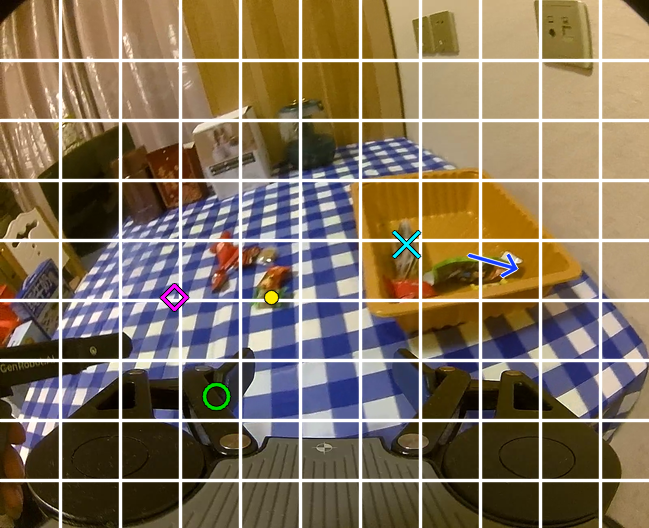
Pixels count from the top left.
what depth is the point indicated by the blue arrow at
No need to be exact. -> 30 cm
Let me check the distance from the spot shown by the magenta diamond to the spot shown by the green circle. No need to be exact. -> 40 cm
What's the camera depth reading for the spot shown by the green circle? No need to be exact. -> 7 cm
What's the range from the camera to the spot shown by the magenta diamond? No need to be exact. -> 42 cm
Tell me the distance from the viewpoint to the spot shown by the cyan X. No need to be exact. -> 33 cm
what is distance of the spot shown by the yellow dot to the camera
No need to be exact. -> 36 cm
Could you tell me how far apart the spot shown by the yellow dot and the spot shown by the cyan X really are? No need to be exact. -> 17 cm
